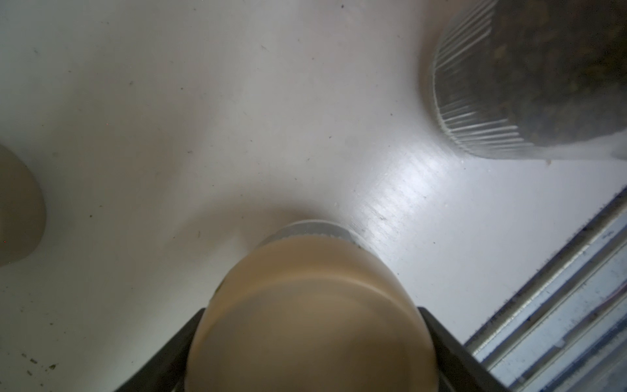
Report the depth value at point (240,69). Roughly is fine. It's about 0.12 metres away.
Judging by depth only, is point (488,25) nearer to the viewer than point (263,118)? (Y/N) Y
I need the actual distance from point (205,35) to point (407,370), not the on-screen one. Roughly is fine. Roughly 0.17 metres in a straight line.
Distance, point (263,118) to point (477,231)? Roughly is fine. I'd say 0.15 metres.
Distance of point (306,205) relative to point (240,69)? Roughly is fine. It comes to 0.08 metres.
Tell me: point (407,370) or point (306,205), which is nearer the camera? That's point (407,370).
